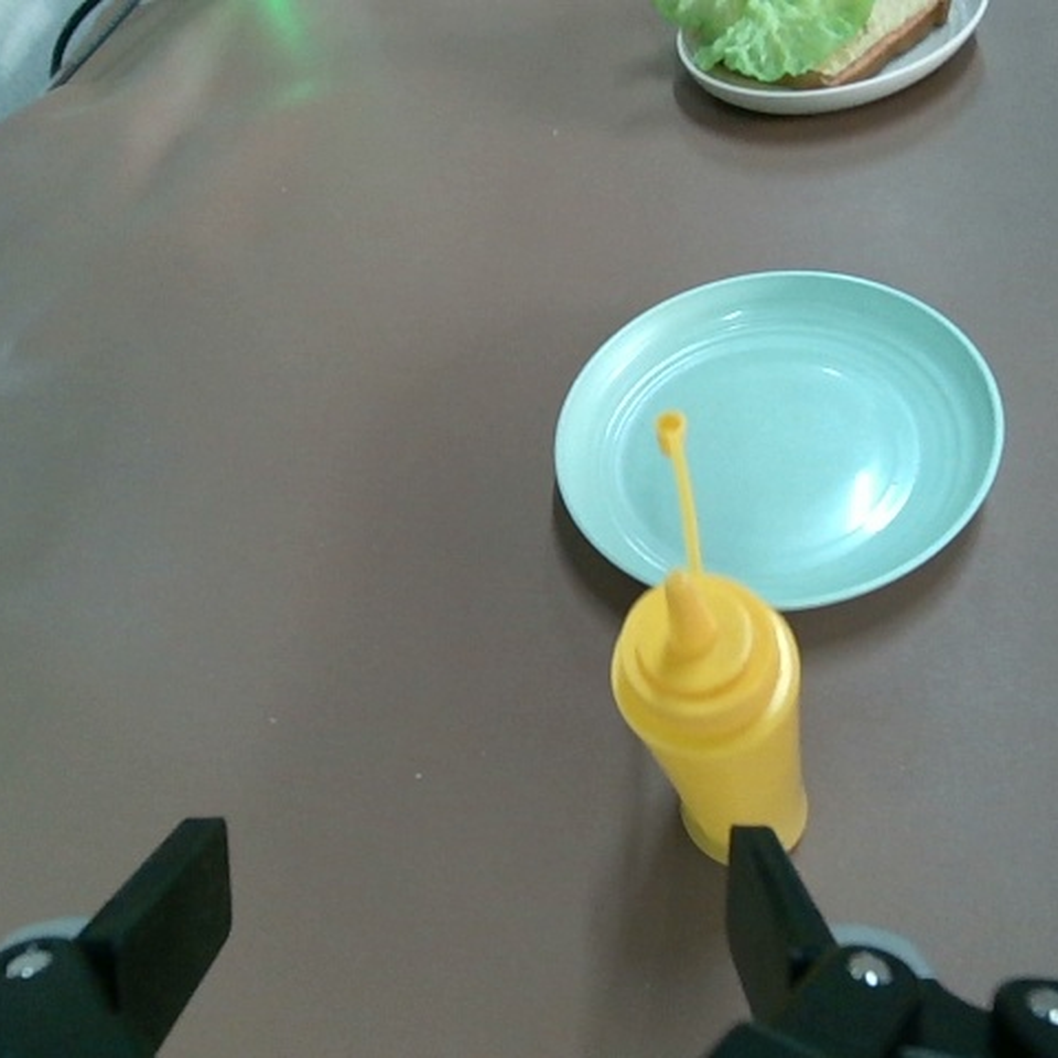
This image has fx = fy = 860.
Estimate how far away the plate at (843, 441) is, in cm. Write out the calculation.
Actual size: about 19.7 cm
Edge pixels: (568, 394), (992, 476)
Apparent size = sqrt((992 - 568)^2 + (476 - 394)^2) = 432 px
Distance from the camera = focal length * actual size / apparent size = 860 * 19.7 / 432 = 39.2 cm
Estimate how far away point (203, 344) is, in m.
0.583
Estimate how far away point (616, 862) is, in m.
0.326
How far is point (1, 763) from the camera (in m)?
0.429
